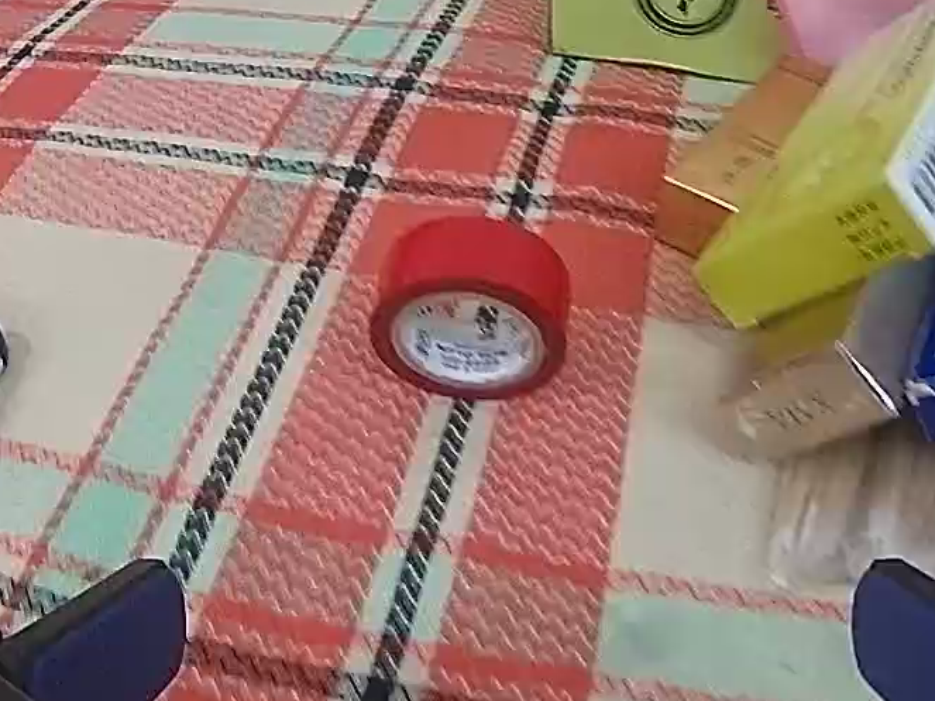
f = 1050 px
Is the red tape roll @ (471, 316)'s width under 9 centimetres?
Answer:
yes
